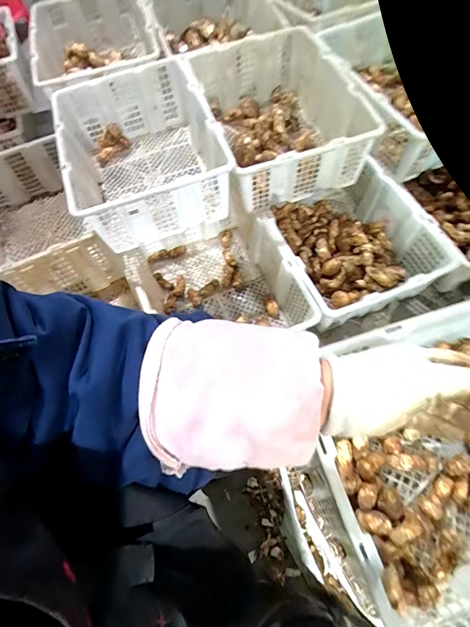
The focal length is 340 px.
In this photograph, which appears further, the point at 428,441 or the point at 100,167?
the point at 100,167

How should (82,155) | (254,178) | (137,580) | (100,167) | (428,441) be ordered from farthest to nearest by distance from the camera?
(100,167) → (82,155) → (254,178) → (428,441) → (137,580)

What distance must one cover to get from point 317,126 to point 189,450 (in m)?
1.02

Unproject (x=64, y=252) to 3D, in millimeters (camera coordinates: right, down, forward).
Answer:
(-434, -156, 877)

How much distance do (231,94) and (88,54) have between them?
536 millimetres

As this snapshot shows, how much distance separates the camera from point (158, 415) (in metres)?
0.25

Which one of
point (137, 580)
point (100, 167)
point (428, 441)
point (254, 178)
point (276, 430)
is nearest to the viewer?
point (276, 430)

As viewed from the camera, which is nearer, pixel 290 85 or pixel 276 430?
pixel 276 430

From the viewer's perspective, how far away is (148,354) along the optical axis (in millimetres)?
268

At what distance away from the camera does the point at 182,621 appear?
32.6 centimetres

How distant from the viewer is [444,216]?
3.003 feet

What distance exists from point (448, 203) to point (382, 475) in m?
0.77

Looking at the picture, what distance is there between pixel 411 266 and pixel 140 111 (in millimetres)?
882

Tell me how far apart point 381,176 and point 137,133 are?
0.72m

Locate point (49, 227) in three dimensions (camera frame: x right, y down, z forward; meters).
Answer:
(-0.612, -0.284, 1.132)

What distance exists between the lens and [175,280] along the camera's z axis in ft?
3.26

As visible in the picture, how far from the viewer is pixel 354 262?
0.90 meters

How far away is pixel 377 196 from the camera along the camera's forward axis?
97.9cm

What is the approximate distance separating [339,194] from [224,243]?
0.43 m

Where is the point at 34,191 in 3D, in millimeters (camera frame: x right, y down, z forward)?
(-687, -417, 1179)

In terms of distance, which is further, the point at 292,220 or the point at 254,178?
the point at 292,220

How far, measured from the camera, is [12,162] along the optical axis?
1.10 m

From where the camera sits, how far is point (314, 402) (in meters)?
0.25
